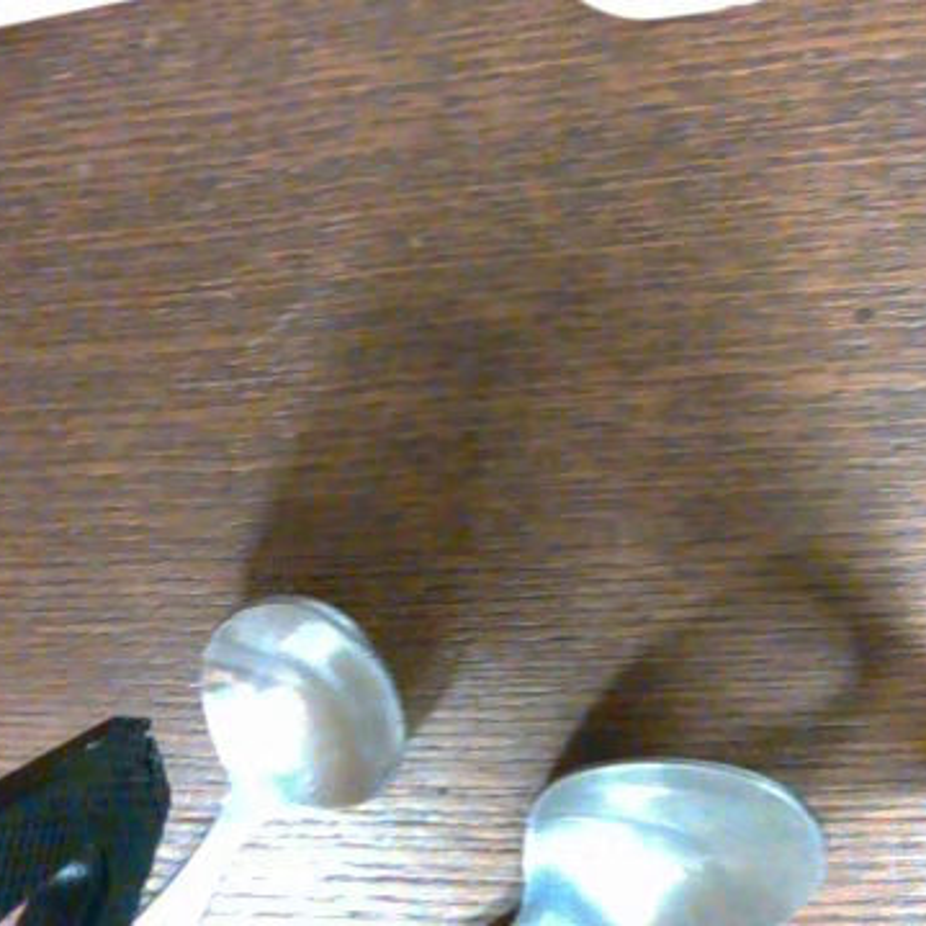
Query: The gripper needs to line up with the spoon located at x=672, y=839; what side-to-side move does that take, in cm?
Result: Right 1.3 centimetres.
